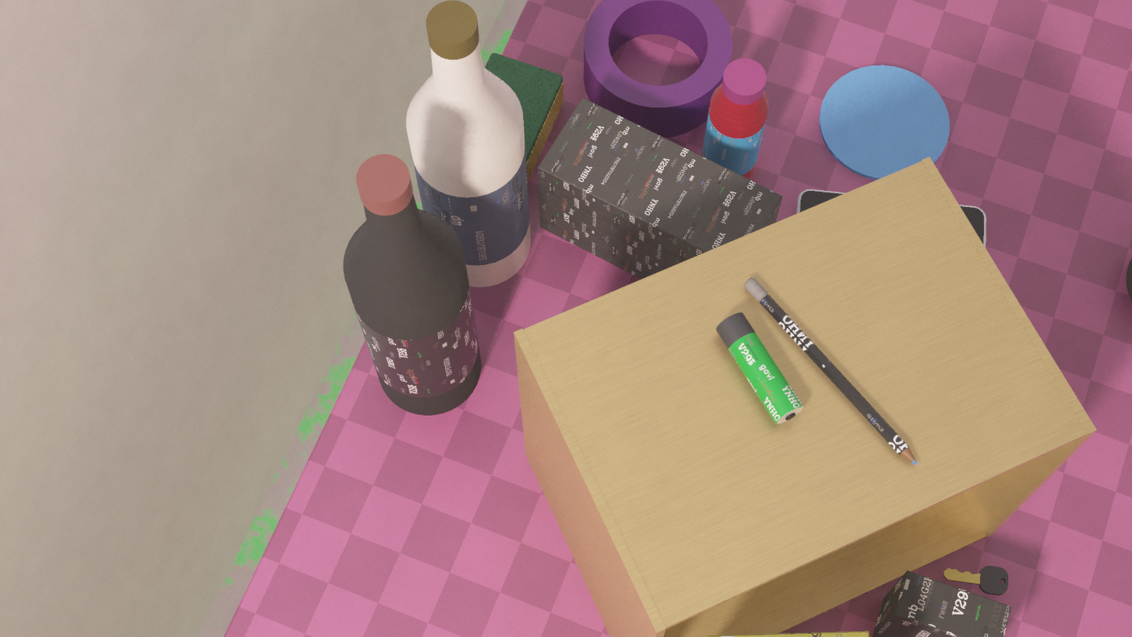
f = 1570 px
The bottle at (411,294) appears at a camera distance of 949 millimeters.
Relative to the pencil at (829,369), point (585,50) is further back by 308 millimeters.
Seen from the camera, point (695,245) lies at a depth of 1076 millimeters.
